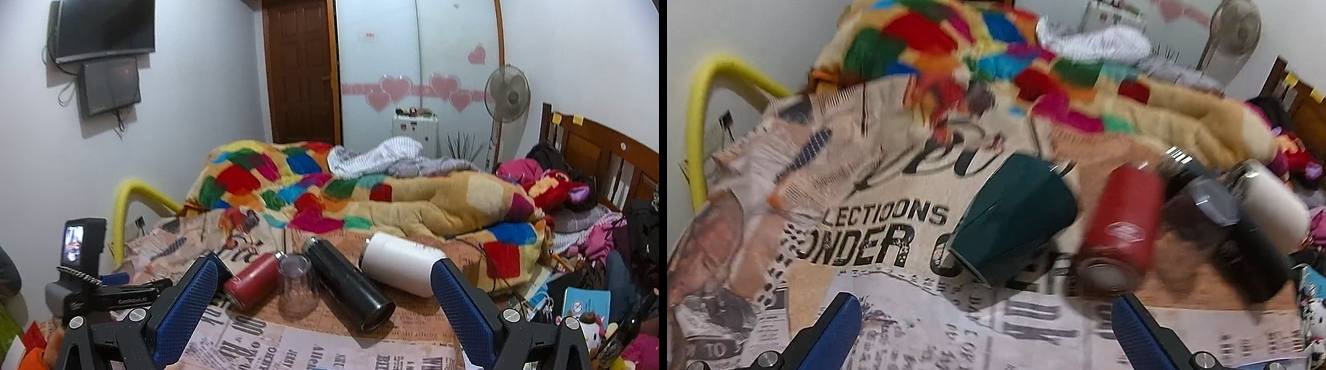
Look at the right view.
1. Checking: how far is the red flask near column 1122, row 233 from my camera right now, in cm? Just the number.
19.4
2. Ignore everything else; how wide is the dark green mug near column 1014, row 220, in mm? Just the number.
62
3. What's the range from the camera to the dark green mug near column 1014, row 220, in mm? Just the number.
194
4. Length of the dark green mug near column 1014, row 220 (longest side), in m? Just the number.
0.089
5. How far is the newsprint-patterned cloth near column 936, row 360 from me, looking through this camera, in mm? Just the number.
183
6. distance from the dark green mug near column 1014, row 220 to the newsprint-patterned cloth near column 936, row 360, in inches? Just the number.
4.3
